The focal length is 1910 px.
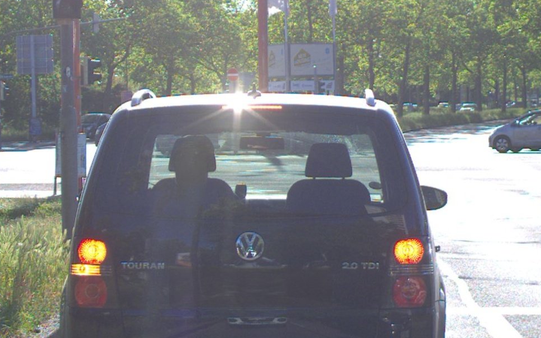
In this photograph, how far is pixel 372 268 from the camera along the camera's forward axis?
803cm

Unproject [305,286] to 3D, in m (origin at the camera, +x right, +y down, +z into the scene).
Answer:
(0.15, 0.50, 8.09)

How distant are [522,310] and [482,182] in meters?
27.2

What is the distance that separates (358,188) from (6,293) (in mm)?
5879

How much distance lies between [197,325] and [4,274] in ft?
19.6

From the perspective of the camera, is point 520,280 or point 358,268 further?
point 520,280

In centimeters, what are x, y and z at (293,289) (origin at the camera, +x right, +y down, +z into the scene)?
(10, 50, 804)

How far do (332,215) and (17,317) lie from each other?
5347 millimetres

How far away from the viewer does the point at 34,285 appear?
44.9 ft

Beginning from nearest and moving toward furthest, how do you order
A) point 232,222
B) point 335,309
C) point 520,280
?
point 335,309 → point 232,222 → point 520,280

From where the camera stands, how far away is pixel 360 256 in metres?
8.00

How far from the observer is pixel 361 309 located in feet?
26.3

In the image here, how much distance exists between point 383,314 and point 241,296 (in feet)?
1.96

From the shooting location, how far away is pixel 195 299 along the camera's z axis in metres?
8.00

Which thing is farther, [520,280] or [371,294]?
[520,280]

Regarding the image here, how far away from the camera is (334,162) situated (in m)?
8.16

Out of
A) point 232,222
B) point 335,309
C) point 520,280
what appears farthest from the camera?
point 520,280

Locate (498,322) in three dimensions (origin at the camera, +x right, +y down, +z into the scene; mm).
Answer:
(1720, 1146, 14379)

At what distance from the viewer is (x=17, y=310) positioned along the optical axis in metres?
13.1

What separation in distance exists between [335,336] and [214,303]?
52 centimetres

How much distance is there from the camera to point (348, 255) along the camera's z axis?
7.98 metres

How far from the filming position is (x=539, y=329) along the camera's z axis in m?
13.8
